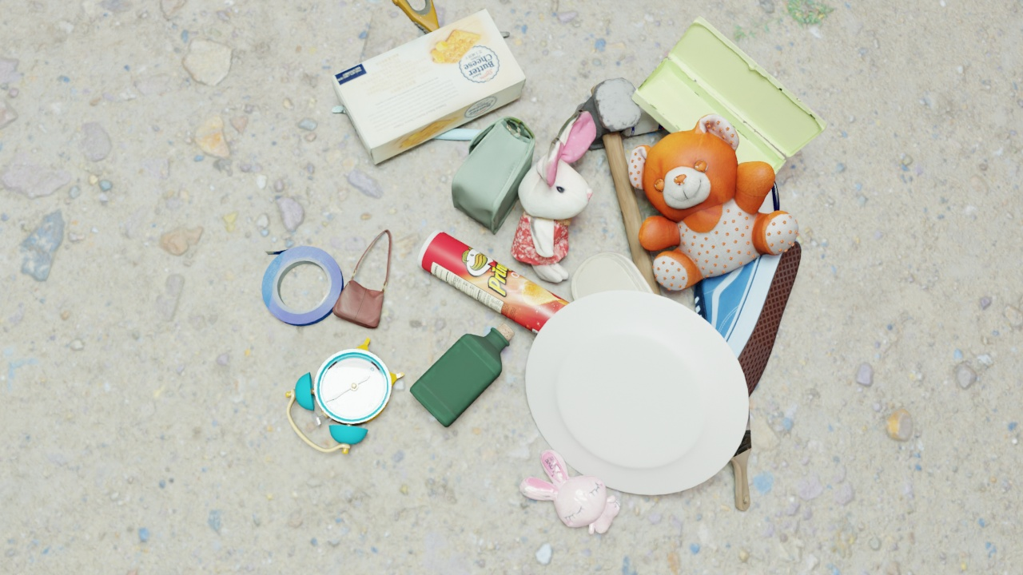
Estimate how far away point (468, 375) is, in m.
0.801
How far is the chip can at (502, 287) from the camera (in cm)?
84.1
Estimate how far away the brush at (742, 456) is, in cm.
83.5
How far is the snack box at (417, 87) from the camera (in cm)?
88.2
